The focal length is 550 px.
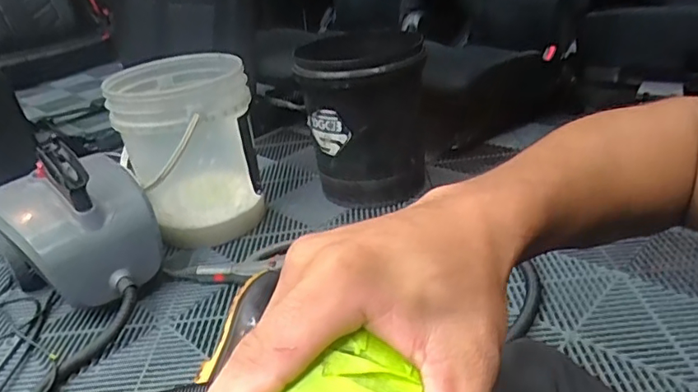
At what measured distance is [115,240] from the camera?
100.9 cm

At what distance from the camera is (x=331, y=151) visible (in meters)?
1.200

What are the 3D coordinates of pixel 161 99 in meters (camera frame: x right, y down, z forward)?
(-0.351, -0.181, 1.035)

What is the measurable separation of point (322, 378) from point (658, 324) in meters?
0.849

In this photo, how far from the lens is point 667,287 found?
90.9 cm

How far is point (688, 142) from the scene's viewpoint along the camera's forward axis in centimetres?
32.7

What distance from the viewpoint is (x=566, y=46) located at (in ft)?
4.607

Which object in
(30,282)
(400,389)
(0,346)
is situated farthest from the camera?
(30,282)

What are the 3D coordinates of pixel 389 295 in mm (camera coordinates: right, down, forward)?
(14, 35, 192)

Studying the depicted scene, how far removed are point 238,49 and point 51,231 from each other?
0.857 m

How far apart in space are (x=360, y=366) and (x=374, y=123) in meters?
1.044

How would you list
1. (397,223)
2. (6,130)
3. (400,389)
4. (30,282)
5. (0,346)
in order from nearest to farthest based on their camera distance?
(400,389), (397,223), (0,346), (30,282), (6,130)

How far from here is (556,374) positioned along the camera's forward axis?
58.5 cm

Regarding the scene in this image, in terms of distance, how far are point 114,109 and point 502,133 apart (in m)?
0.957

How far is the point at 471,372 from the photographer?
19.0 centimetres

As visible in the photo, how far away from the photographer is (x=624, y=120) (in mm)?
346

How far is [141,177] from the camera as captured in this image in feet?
3.694

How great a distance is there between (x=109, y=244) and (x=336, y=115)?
0.495 m

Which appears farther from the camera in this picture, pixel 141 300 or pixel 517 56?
pixel 517 56

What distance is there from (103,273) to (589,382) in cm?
80.6

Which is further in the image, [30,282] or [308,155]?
[308,155]

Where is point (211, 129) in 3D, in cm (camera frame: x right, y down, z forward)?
(-27.4, -13.2, 109.8)
